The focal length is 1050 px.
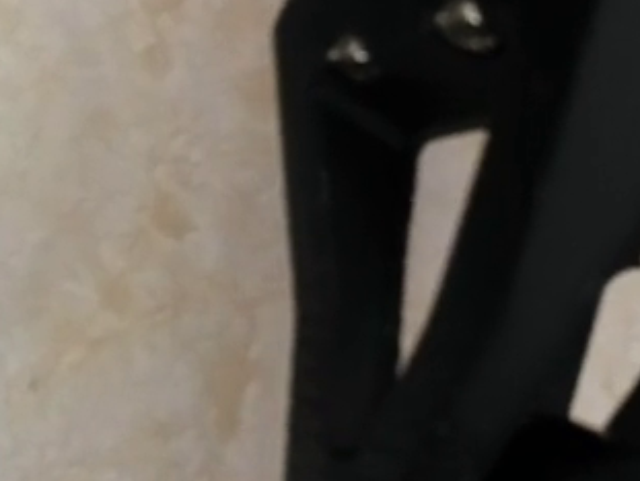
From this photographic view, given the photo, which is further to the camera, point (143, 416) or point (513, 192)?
point (143, 416)

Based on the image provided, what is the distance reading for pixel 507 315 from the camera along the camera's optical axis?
3.74 inches

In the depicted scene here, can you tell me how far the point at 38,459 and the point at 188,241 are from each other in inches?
3.85

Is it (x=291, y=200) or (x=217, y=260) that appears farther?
(x=217, y=260)

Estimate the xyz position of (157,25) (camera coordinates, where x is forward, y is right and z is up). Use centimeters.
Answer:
(39.3, -6.2, 8.2)

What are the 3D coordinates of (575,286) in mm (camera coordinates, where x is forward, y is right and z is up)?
(97, 24, -4)

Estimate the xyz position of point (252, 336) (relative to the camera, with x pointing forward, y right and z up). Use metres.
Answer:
(0.399, -0.026, -0.036)

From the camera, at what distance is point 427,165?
1.547 ft

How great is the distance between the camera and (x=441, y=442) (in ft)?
0.317

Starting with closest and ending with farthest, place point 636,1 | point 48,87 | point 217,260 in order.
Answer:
1. point 636,1
2. point 48,87
3. point 217,260

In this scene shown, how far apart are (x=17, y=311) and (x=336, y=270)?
0.245m

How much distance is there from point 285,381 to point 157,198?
8.7cm

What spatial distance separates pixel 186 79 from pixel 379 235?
0.939ft

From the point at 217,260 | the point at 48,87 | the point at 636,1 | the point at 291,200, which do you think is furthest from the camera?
the point at 217,260

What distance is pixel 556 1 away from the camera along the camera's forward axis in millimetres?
93

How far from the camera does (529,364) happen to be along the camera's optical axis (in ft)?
0.320

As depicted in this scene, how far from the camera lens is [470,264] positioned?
9.8 cm

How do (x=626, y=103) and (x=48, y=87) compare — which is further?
(x=48, y=87)

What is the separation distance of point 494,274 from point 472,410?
0.042 feet

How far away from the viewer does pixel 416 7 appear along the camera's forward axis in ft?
0.365

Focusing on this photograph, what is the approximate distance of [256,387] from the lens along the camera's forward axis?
397 millimetres

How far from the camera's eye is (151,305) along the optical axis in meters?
0.374

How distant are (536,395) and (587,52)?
3.4 centimetres
